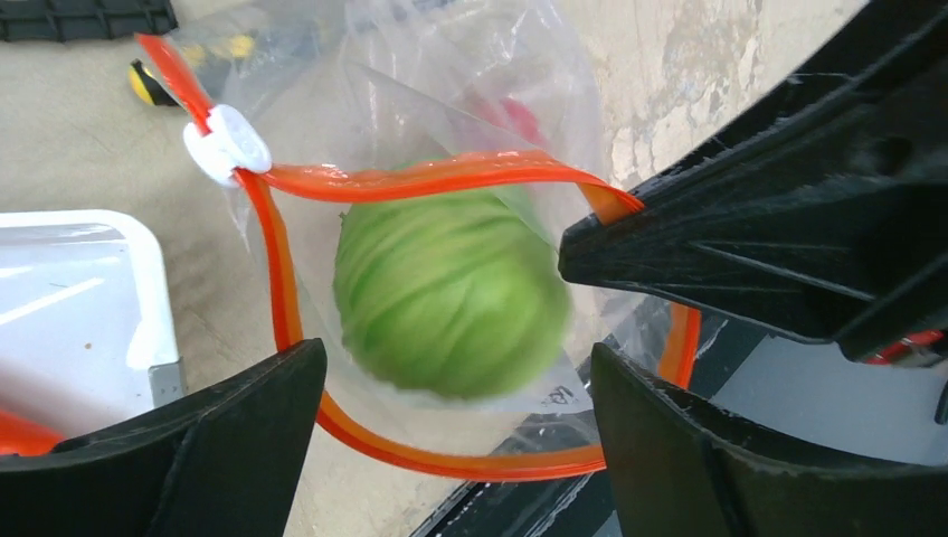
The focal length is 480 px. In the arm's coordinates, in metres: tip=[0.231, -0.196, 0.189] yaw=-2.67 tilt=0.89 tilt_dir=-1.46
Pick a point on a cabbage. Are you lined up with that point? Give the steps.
Cabbage: at (447, 291)
Spot straight below the gripper: (447, 345)
Error right in the picture ≈ -0.001 m
Error up in the picture ≈ 0.017 m
Picture right, in the arm's axes = (cos(yaw), sin(yaw)) = (cos(-2.67), sin(-2.67)) = (-0.891, -0.454)
Picture up, in the arm's axes = (-sin(yaw), cos(yaw)) = (0.454, -0.891)
Move = error right · picture right + error up · picture up = -0.001 · (-0.891, -0.454) + 0.017 · (0.454, -0.891) = (0.009, -0.015) m
Target = tip + move = (0.231, -0.196) + (0.009, -0.015) = (0.240, -0.211) m
Distance to move = √(0.009² + (-0.015)²) = 0.017 m
Lined up (within 0.02 m)? 0.017 < 0.02, so yes
